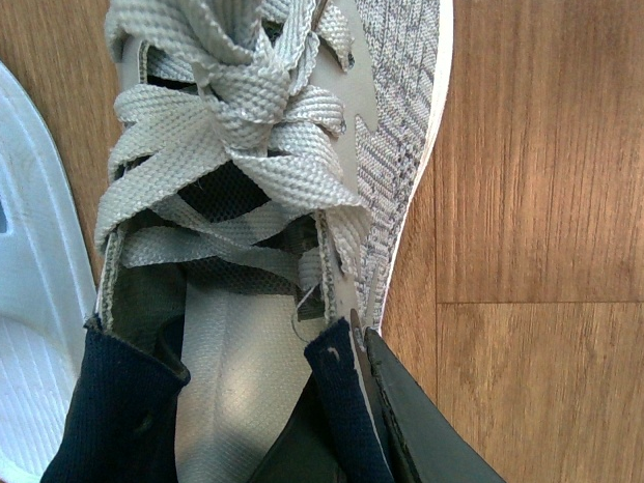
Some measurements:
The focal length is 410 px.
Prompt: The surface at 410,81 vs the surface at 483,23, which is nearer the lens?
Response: the surface at 410,81

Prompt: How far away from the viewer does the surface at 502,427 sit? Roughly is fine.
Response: approx. 18 cm

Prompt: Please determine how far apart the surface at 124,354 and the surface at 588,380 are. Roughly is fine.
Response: approx. 18 cm

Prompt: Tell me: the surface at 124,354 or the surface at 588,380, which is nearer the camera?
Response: the surface at 124,354

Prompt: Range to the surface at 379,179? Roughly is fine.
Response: approx. 11 cm

